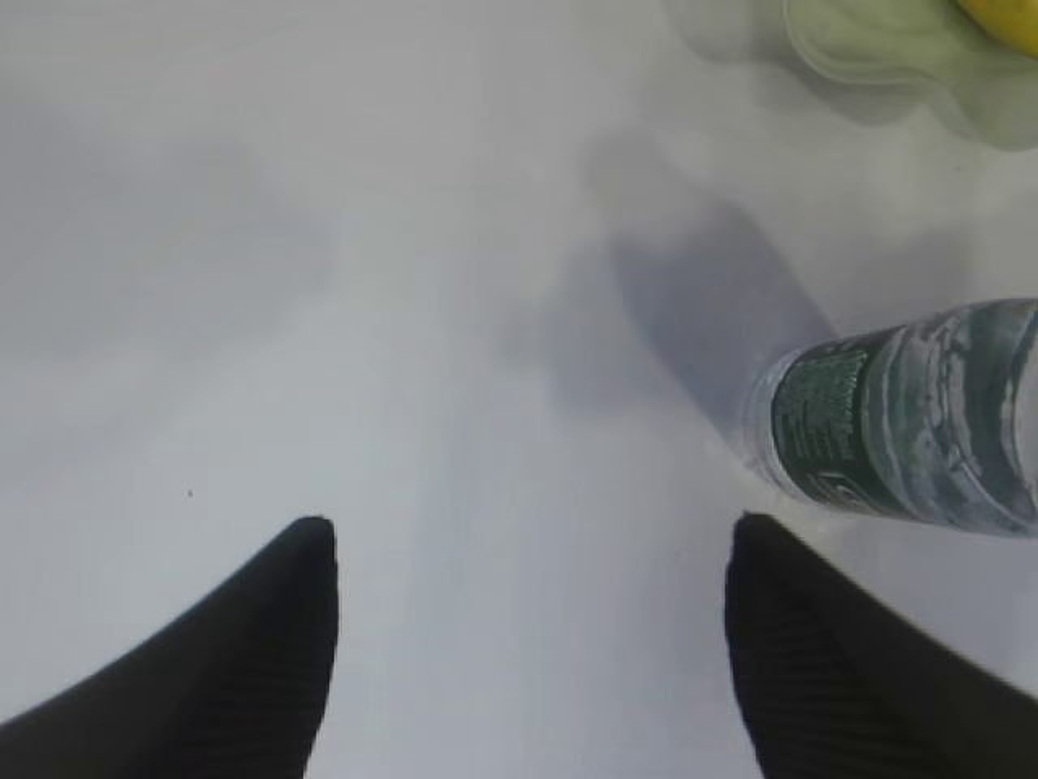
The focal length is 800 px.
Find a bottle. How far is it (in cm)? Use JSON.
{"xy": [910, 422], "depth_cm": 19.3}
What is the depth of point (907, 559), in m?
0.290
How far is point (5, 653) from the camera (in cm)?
24.8
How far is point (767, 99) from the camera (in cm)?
30.0
